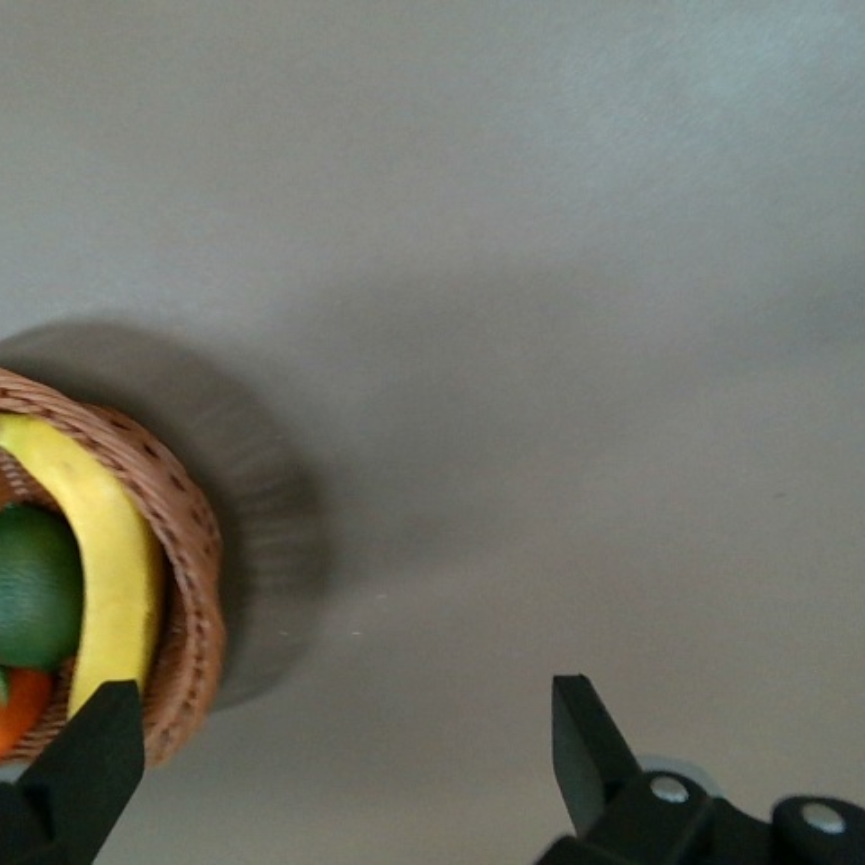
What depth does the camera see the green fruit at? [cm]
34.5 centimetres.
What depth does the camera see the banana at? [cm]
34.4 centimetres.
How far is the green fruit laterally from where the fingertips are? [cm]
Left: 17.2 centimetres.
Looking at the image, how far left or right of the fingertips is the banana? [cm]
Left: 12.3 centimetres.
